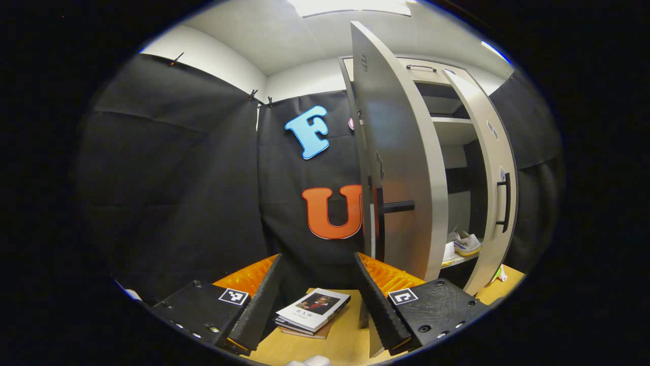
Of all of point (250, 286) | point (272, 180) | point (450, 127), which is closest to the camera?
point (250, 286)

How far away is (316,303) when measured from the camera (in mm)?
480

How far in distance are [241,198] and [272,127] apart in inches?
21.29

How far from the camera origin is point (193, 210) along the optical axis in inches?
20.20

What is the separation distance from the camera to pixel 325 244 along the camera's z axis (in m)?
0.840

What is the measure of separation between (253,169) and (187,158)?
0.397 m

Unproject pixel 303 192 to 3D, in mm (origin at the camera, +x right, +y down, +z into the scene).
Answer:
(-112, 53, 888)

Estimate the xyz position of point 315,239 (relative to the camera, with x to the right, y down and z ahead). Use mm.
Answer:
(-47, 343, 850)

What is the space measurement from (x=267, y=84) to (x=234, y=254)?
1.869 metres

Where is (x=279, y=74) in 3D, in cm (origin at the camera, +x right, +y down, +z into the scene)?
(-52.0, -145.4, 143.3)

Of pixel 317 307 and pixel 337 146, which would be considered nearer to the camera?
pixel 317 307

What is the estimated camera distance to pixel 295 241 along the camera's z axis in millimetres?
858

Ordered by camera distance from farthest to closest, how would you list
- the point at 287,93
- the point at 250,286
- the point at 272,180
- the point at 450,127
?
1. the point at 287,93
2. the point at 272,180
3. the point at 450,127
4. the point at 250,286

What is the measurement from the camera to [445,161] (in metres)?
0.534

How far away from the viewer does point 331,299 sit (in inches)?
20.00

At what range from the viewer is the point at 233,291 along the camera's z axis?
0.208 ft

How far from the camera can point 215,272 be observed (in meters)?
0.515

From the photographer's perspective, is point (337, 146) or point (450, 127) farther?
point (337, 146)

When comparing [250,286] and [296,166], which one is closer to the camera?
[250,286]

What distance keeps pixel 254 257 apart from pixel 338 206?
0.563 metres

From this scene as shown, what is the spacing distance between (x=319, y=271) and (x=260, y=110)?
4.084 ft

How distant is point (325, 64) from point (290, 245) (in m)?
1.919

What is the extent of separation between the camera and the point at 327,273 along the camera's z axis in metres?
0.825
